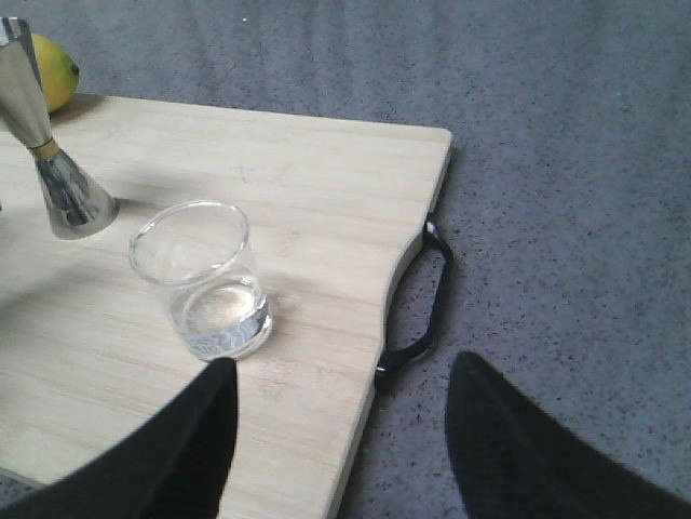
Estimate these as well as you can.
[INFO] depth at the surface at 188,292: 21.7 cm
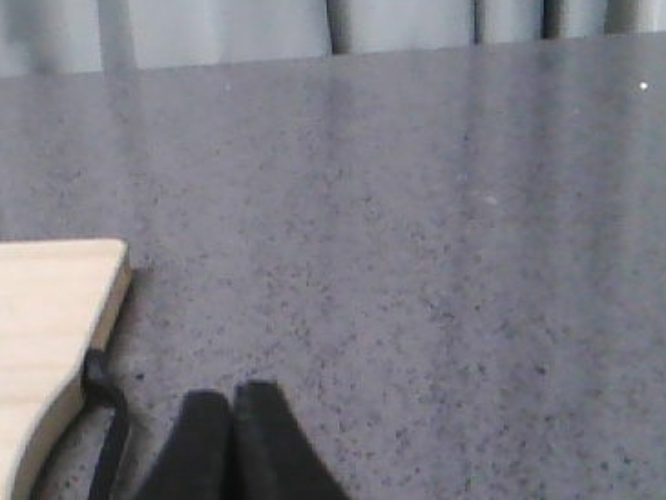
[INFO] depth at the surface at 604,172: 48.3 cm
